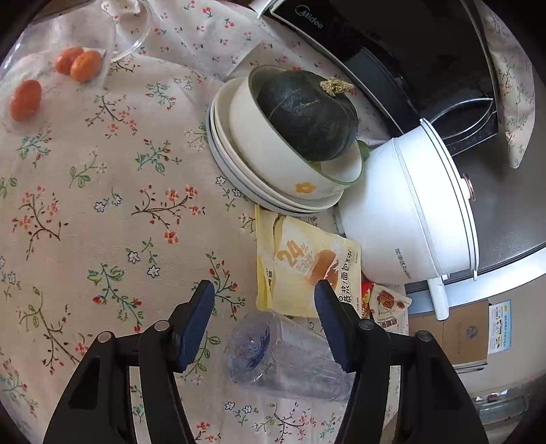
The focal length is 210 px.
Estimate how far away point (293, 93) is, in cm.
14.9
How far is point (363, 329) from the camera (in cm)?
7.0
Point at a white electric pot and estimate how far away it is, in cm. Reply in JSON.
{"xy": [408, 213], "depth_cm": 20.7}
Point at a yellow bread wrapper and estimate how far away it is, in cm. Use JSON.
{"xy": [298, 255], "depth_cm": 21.4}
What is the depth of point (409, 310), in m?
0.501
